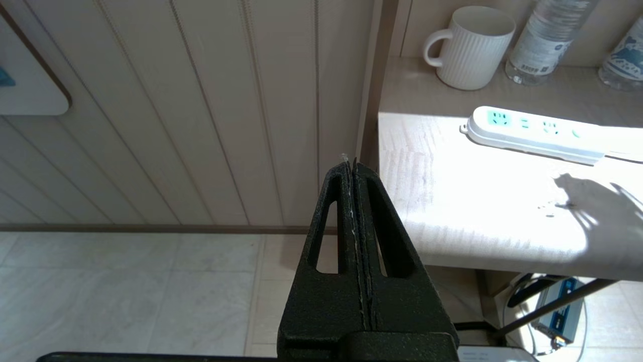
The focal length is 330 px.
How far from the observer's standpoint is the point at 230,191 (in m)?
1.055

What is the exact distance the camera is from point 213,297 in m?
1.114

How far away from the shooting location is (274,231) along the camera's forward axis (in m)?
1.245

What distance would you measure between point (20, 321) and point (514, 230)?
4.796 ft

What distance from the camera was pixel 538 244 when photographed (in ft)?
1.322

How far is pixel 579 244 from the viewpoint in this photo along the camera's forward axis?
0.398 m

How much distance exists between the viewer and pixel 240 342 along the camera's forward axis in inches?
40.42

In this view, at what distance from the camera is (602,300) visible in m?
1.097

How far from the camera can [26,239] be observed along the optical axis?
1.262 metres

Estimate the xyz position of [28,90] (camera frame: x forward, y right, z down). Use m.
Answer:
(0.740, -0.670, -0.220)

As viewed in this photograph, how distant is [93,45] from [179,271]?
791mm

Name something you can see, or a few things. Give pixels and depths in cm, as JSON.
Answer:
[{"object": "strip", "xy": [534, 134], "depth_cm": 45.1}]

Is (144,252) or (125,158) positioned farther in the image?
(144,252)

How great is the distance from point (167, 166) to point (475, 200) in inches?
33.77

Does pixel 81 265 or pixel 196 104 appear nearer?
pixel 196 104

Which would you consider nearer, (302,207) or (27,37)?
(27,37)

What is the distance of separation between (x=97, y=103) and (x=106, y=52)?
17.1 centimetres

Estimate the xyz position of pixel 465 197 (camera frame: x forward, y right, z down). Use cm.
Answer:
(41.3, 18.3, 1.5)
